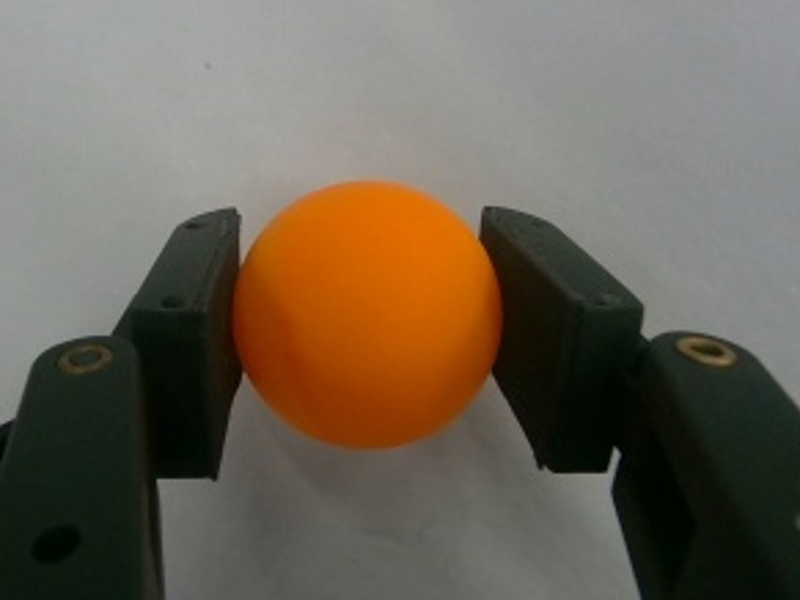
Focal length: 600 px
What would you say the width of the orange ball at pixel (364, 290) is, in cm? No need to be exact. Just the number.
4

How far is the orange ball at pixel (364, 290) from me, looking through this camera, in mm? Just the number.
85

